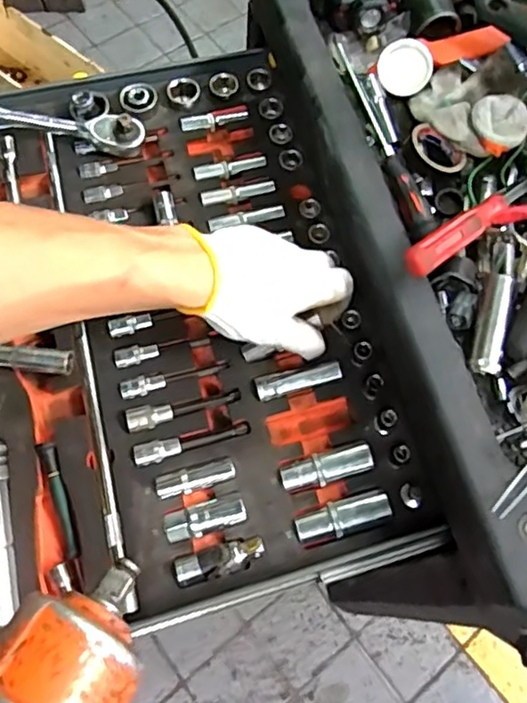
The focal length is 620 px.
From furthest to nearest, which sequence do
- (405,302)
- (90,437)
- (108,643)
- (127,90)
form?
(127,90)
(90,437)
(405,302)
(108,643)

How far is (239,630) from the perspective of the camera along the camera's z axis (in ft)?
4.16

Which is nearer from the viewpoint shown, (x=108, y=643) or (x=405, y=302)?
(x=108, y=643)

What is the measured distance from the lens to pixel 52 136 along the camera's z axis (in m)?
0.63

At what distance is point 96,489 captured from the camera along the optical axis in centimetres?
52.3

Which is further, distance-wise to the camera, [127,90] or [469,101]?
[127,90]

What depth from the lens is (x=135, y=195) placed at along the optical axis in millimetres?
626

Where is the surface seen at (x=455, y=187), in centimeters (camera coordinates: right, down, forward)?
(17.0, -14.5, 53.2)

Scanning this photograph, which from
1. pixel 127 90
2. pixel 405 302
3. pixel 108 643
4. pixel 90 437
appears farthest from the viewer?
pixel 127 90

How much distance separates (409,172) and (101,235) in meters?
0.28

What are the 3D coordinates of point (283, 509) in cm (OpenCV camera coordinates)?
(1.7, 12.7, 51.6)

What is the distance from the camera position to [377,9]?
0.58 metres

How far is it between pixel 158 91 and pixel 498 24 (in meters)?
0.35

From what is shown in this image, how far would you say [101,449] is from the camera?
1.749 ft

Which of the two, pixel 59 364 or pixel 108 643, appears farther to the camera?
pixel 59 364

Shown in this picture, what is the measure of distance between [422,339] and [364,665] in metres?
1.00

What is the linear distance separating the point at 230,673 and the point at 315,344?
95.4 cm

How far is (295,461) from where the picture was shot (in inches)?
20.95

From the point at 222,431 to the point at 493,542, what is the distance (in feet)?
0.77

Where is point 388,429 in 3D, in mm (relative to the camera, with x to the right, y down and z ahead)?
(108, 66, 537)

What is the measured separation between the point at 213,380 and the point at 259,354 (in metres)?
0.05

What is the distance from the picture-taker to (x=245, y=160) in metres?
0.64

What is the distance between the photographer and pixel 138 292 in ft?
1.29
